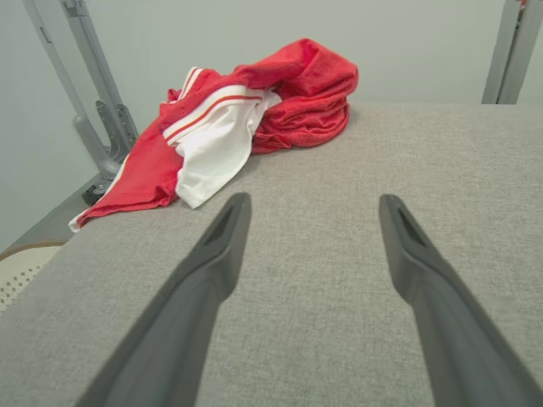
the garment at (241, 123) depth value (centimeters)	31.2
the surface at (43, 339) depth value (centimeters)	23.3
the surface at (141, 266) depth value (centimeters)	26.5
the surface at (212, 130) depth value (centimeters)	30.7
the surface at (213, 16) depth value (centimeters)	73.6
